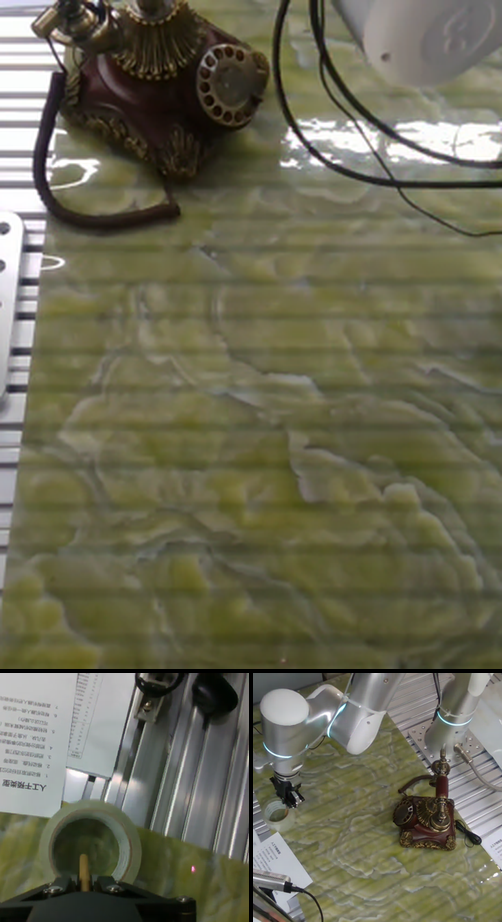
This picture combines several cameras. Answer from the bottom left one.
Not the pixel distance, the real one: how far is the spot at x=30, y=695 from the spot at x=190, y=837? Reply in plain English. Straight-line distance, the spot at x=30, y=695 to the spot at x=190, y=837: 26.3 cm.
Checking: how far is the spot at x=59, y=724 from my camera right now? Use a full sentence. The depth of the spot at x=59, y=724 is 38.1 cm.
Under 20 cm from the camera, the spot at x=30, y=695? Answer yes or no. no
